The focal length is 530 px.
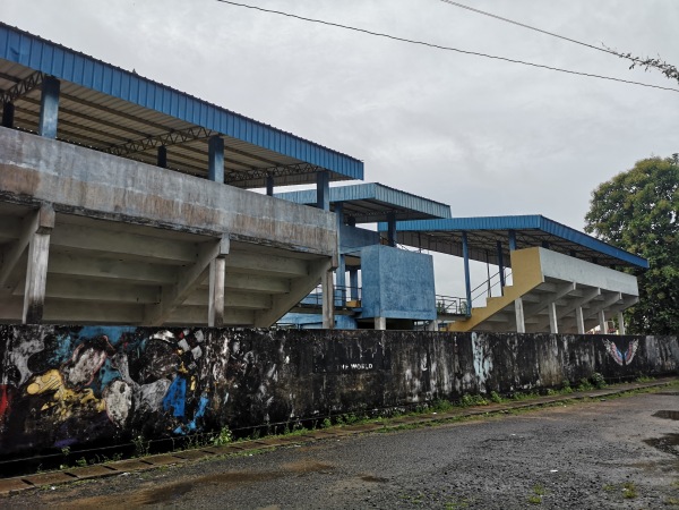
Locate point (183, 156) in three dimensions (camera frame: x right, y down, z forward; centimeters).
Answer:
(-475, -299, 1608)

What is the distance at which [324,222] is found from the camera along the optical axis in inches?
637

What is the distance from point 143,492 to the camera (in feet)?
19.5

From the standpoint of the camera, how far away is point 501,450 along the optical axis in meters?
8.16

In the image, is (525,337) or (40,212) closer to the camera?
(40,212)

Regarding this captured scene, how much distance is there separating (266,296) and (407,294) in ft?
23.2

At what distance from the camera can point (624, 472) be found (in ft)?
21.4

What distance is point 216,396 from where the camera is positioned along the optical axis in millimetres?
8969

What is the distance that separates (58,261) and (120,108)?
3891 mm

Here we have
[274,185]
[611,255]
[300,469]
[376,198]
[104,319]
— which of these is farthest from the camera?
[611,255]

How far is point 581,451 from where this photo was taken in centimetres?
795

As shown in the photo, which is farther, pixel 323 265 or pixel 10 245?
pixel 323 265

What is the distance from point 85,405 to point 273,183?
11.2 metres

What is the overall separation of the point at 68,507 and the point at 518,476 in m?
5.05

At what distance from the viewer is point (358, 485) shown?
6.01 m

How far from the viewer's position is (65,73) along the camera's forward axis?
10797 millimetres

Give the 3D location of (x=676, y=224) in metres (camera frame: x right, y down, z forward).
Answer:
(22.02, -1.96, 34.44)

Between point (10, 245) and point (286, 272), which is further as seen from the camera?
point (286, 272)

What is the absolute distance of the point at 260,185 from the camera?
60.7 ft

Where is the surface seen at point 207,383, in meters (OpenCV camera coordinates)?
(-2.22, 2.17, 8.88)

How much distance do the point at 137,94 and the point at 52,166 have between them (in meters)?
2.62

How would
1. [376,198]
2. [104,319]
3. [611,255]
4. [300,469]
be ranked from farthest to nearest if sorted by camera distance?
[611,255]
[376,198]
[104,319]
[300,469]

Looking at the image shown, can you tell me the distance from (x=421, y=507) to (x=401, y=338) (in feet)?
25.5
